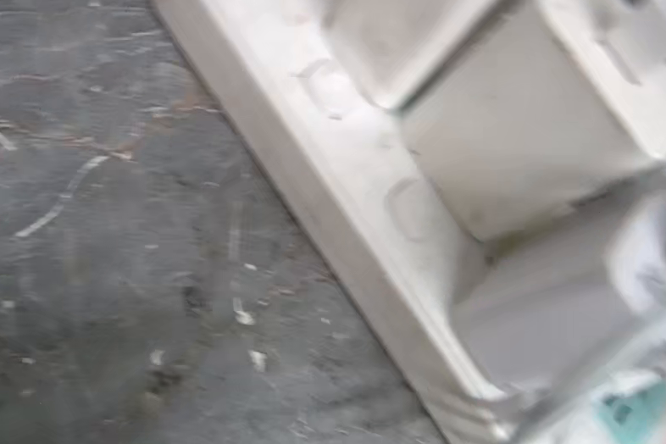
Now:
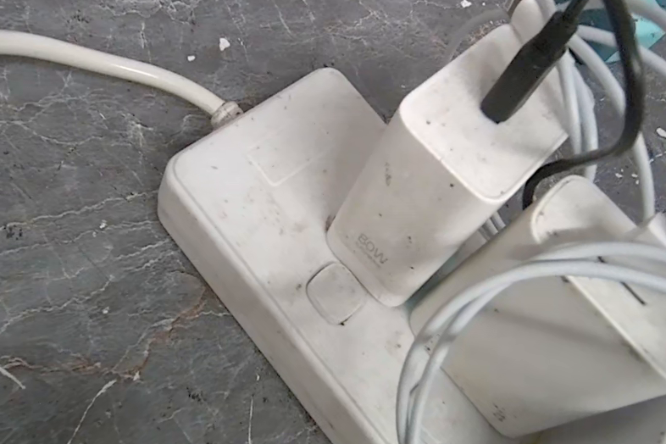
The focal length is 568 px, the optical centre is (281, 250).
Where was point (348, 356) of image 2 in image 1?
[340, 149]
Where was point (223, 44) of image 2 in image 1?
out of view
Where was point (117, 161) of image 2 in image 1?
out of view
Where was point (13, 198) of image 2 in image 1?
out of view
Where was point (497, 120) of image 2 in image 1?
out of view
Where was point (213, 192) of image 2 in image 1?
out of view
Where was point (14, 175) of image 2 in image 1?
out of view
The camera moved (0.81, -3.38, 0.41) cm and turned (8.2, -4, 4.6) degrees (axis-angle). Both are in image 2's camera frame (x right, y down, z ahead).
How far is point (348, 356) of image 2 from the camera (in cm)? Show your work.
In image 1: (340, 149)
Lens distortion: small, but non-square pixels can throw off triangulation
Depth by eye ≈ 16.5 cm
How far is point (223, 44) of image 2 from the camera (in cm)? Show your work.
In image 1: out of view, so can't triangulate
Depth by eye ≈ 23.2 cm
